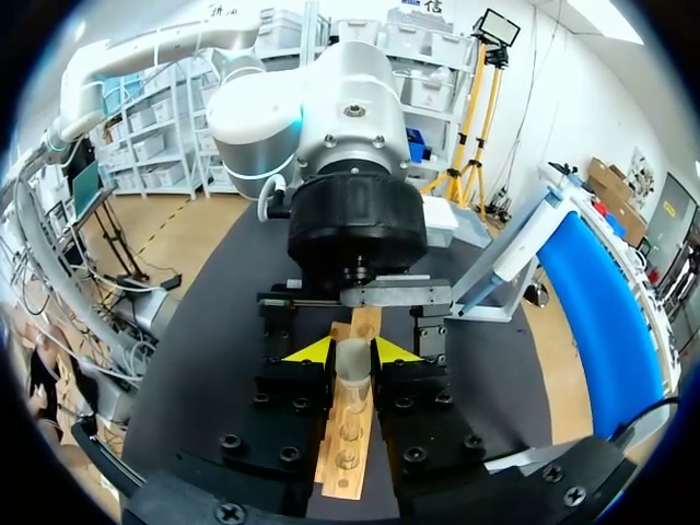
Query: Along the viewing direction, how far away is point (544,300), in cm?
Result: 134.5 centimetres
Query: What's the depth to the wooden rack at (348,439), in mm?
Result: 167 millimetres
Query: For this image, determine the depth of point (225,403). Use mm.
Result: 238 millimetres
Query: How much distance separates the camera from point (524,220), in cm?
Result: 22.7 centimetres
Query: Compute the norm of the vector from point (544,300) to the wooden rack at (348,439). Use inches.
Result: 75.5 inches
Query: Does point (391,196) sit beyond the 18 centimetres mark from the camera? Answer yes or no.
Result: No
